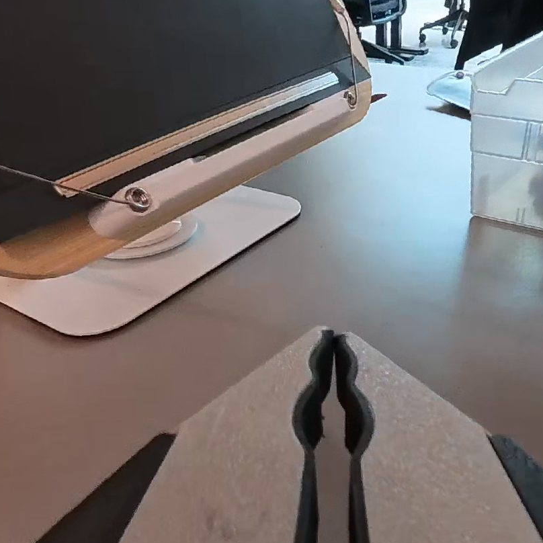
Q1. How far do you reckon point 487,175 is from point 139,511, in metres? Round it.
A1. 0.39 m

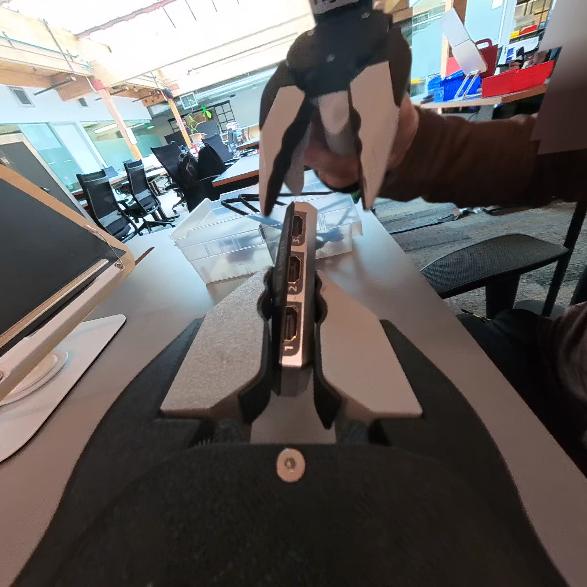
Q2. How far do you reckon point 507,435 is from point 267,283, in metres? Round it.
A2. 0.19 m

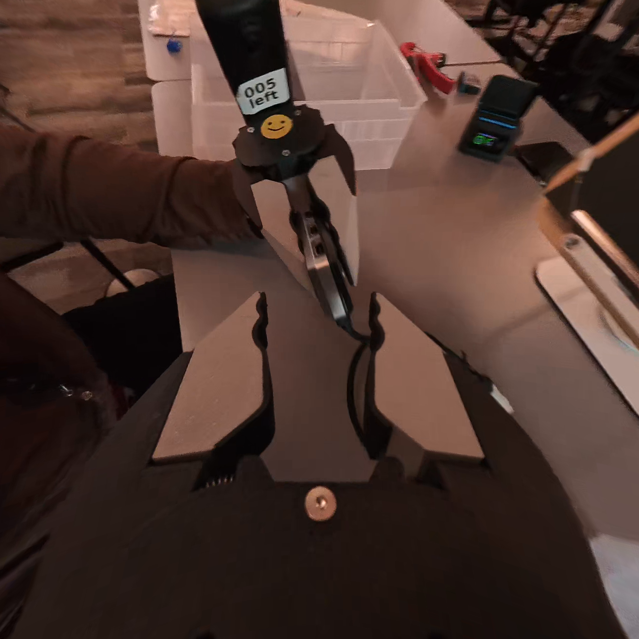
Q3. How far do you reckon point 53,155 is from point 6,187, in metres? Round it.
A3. 0.05 m

